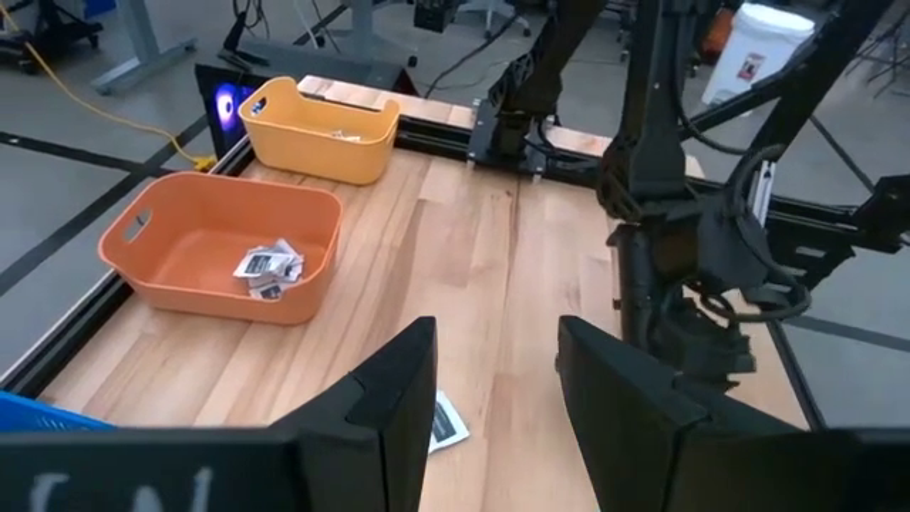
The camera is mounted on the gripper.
For a straight-on approach to the small white packet at pixel column 450, row 428, shift the end effector 1.9 cm left and 23.1 cm down.
The gap between the jaw tips and the blue plastic basket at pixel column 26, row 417 is about 40.9 cm.
The camera is separated from the small white packet at pixel column 450, row 428 by 41.7 cm.
